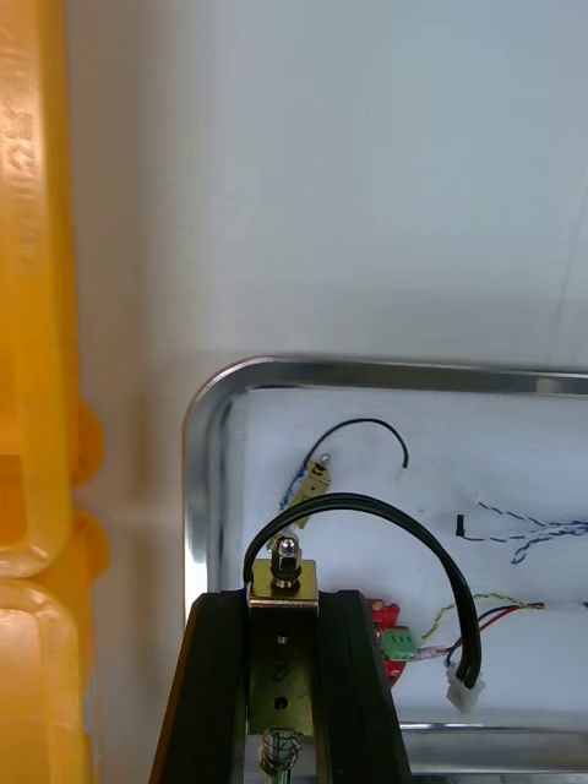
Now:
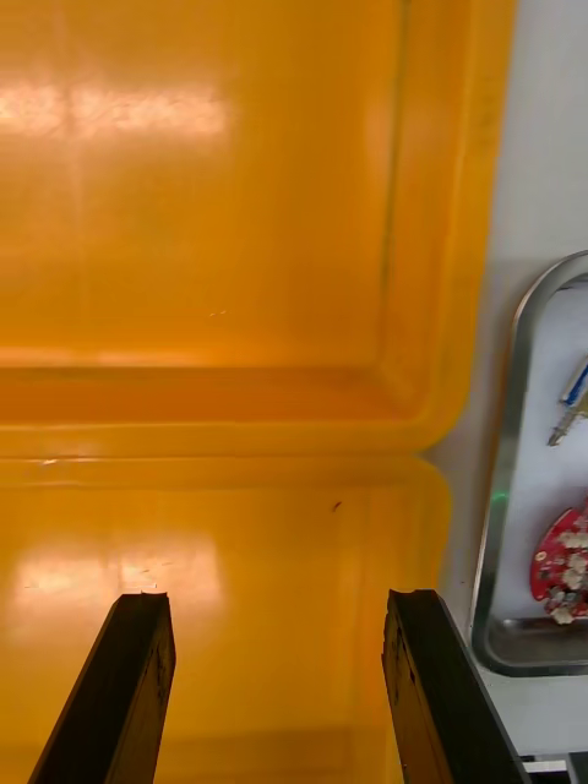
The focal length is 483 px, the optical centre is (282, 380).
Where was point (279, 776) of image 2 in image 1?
out of view
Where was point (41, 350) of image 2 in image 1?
out of view
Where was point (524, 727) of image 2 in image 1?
out of view
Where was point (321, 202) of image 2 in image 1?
out of view
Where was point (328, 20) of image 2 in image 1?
out of view
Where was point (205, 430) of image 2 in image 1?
out of view
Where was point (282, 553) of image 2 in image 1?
out of view
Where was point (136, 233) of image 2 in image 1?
out of view
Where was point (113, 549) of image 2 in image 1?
out of view
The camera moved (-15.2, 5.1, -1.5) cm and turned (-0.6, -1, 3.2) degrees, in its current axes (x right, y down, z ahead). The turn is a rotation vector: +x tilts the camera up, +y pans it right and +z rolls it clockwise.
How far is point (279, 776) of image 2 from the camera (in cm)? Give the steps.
In image 1: out of view, so can't triangulate
Estimated depth ≈ 34.3 cm
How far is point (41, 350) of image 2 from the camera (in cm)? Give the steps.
In image 1: out of view, so can't triangulate
Estimated depth ≈ 24.5 cm
